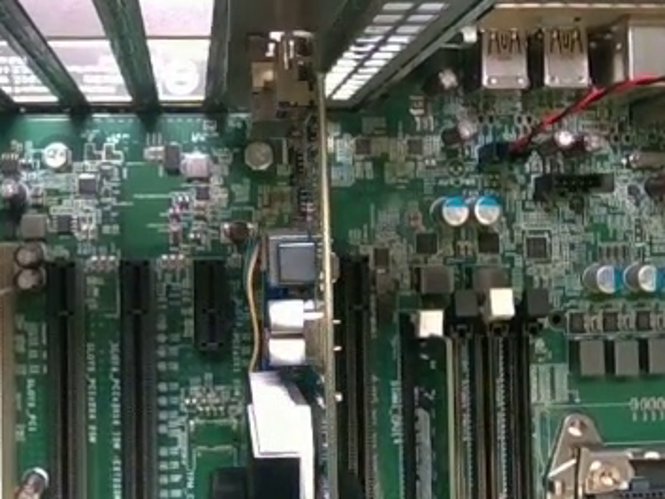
Camera-to-spot at pixel (571,230) range? Tell me briefly.
23.4 cm, roughly.
How far back from the lens is the spot at pixel (618,445)? Tell me briefly.
Estimated at 23.5 cm.
Estimate depth: the spot at pixel (29,117). Tell me briefly.
Around 20.4 cm.
